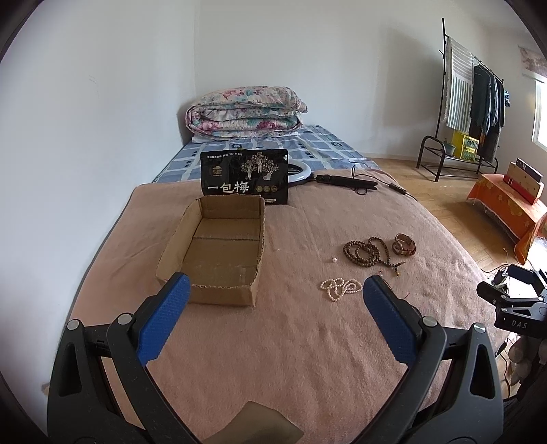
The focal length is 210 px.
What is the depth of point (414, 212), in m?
0.551
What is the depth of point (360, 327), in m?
0.284
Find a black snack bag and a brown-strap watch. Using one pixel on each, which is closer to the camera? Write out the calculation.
Black snack bag: at (244, 178), depth ≈ 55.4 cm
Brown-strap watch: at (404, 244), depth ≈ 43.4 cm
Compare the depths: 43.4 < 55.4
Closer: brown-strap watch
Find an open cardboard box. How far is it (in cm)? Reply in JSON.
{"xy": [219, 253], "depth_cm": 42.1}
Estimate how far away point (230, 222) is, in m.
0.509
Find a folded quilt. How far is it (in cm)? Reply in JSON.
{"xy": [244, 113], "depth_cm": 116.5}
